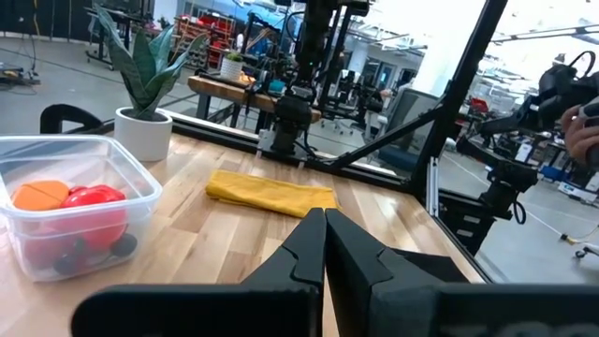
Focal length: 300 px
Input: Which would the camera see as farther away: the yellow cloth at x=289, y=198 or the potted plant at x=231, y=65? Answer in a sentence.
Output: The potted plant is the more distant one.
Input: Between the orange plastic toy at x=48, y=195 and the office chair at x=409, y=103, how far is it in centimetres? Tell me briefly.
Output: 342.2cm
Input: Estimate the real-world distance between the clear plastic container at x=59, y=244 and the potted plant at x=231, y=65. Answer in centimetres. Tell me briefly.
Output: About 213.9cm, straight-line.
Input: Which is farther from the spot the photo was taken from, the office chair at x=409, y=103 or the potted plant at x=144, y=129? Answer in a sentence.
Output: The more distant is the office chair.
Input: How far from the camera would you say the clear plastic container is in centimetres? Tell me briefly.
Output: Approximately 25.1cm.
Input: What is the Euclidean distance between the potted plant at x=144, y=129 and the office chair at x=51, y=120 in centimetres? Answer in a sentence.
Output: I'd say 20.0cm.
